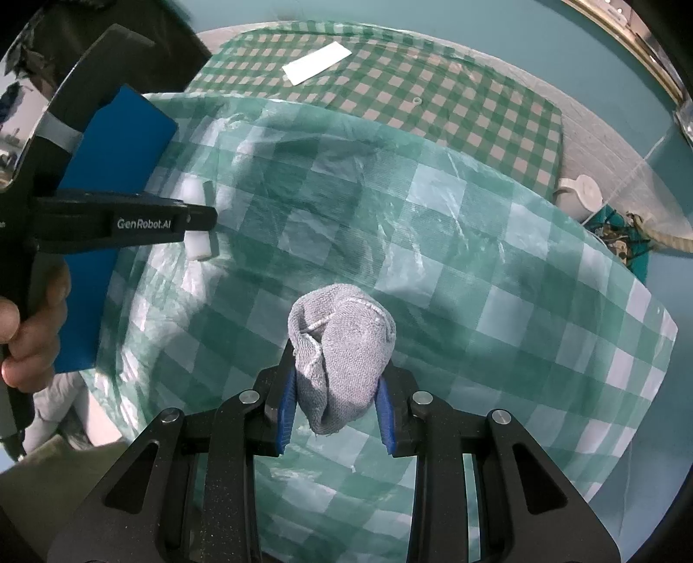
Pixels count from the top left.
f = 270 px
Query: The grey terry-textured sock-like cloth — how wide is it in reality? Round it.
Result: It's about 4 cm across.
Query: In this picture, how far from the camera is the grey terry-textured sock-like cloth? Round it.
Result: Somewhere near 10 cm.
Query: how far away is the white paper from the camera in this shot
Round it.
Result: I'd say 58 cm.
